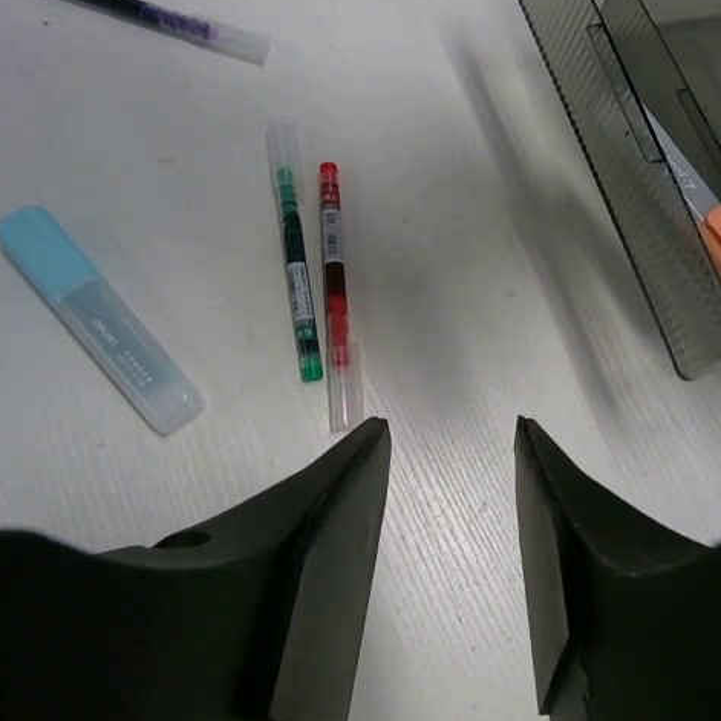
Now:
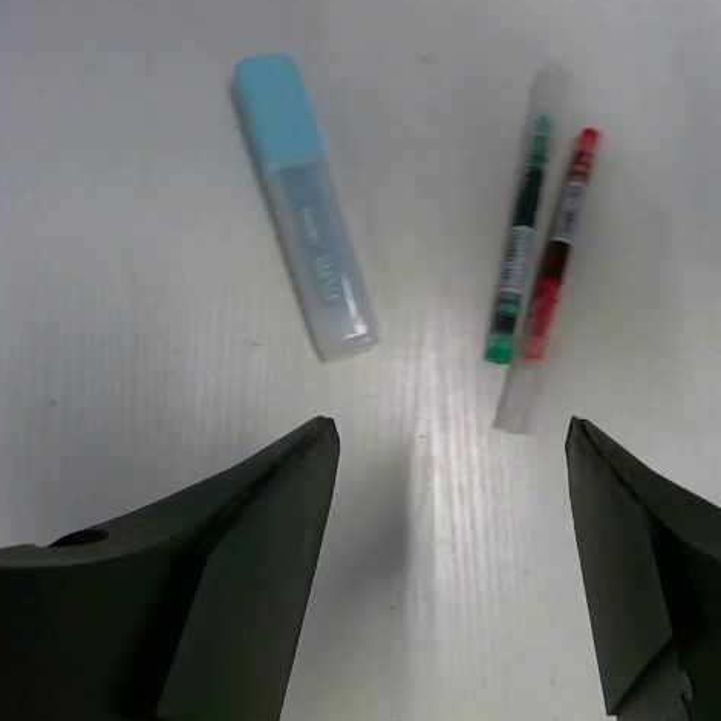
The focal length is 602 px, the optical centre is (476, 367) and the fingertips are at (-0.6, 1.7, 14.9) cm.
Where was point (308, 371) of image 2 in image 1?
[153, 449]
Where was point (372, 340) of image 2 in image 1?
[198, 403]
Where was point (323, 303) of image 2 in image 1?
[141, 389]
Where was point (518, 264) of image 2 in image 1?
[300, 294]
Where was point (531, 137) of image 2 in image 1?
[278, 187]
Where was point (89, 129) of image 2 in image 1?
out of view
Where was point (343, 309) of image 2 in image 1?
[161, 388]
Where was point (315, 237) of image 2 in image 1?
[113, 339]
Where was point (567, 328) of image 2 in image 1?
[363, 329]
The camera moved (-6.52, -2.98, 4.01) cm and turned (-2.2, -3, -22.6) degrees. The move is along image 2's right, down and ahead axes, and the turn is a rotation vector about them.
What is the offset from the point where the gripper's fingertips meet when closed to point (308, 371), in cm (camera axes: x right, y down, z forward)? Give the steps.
Match in image 1: (153, 449)
Lens distortion: small
Corrected for the turn = (153, 449) rotated by (2.2, 3, 22.6) degrees = (190, 304)
Parallax in x = 190 - 308 = -118 px
Pixels from centre = 190 - 476 = -286 px
Depth = (focal length * move right - pixels from centre * move ahead) / parallax = (602 * (-6.52) - (-286) * 4.01) / (-118) = (-3925.04 - (-1146.86)) / (-118) = -2778.18 / (-118) = 23.5 cm
Right of the camera = (x - centre x) * depth / focal length = (308 - 476) * 23.5 / 602 = -6.6 cm
Down from the camera = (y - centre y) * depth / focal length = (371 - 367) * 23.5 / 602 = 0.2 cm
Offset = (right, down, depth) - fingertips = (-6.6, 0.2, 23.5) - (-0.6, 1.7, 14.9) = (-6.0, -1.5, 8.6) cm
Between the fingers? no
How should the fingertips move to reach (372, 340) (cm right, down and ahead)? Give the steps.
Match in image 1: (198, 403)
Lens distortion: small
Corrected for the turn = (198, 403) rotated by (2.2, 3, 22.6) degrees = (246, 279)
Parallax in x = 246 - 372 = -126 px
Pixels from centre = 246 - 476 = -230 px
Depth = (focal length * move right - pixels from centre * move ahead) / parallax = (602 * (-6.52) - (-230) * 4.01) / (-126) = (-3925.04 - (-922.3)) / (-126) = -3002.74 / (-126) = 23.8 cm
Right of the camera = (x - centre x) * depth / focal length = (372 - 476) * 23.8 / 602 = -4.1 cm
Down from the camera = (y - centre y) * depth / focal length = (340 - 367) * 23.8 / 602 = -1.1 cm
Offset = (right, down, depth) - fingertips = (-4.1, -1.1, 23.8) - (-0.6, 1.7, 14.9) = (-3.5, -2.8, 8.9) cm
Between the fingers? no
